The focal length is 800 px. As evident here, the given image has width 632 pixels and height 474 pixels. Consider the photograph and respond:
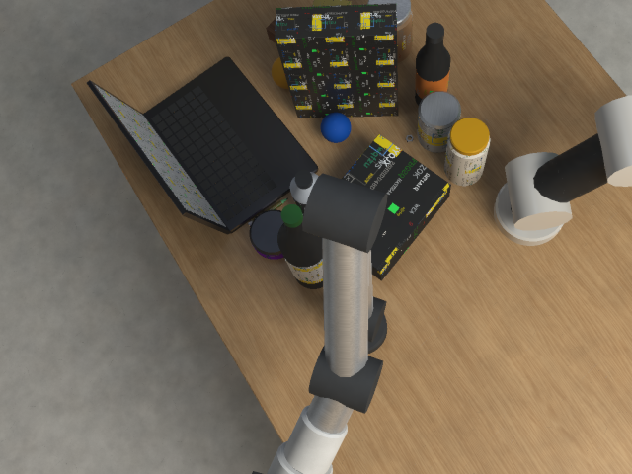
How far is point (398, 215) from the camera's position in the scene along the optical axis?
54.04 inches

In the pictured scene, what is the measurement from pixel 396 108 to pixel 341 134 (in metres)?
0.116

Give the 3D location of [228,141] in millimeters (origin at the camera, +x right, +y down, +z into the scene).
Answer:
(-164, -179, 1505)

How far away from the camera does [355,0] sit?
1.583 meters

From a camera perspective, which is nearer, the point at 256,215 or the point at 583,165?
the point at 583,165

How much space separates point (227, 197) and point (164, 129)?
0.190 metres

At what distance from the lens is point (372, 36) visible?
1234 mm

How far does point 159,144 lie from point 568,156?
72.0 centimetres

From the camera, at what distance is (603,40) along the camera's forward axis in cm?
222.4

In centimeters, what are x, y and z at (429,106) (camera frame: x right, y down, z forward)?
(19.6, -22.7, 137.7)

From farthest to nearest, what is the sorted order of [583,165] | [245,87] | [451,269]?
[245,87], [451,269], [583,165]

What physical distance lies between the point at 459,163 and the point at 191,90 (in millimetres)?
548

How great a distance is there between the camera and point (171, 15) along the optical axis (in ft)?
7.865

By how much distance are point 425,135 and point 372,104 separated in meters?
0.117

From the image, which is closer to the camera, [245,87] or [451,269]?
[451,269]

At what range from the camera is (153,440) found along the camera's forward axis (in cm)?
202.7

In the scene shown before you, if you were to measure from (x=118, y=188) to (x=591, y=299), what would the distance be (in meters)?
1.379

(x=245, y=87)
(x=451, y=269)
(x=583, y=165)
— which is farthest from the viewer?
(x=245, y=87)

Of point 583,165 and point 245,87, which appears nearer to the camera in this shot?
point 583,165

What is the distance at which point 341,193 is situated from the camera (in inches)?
33.74

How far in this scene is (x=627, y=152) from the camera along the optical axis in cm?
109.5

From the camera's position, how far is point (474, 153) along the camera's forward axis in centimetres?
130.5

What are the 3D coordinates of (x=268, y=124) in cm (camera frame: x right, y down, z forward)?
(-9.0, -21.1, 150.8)
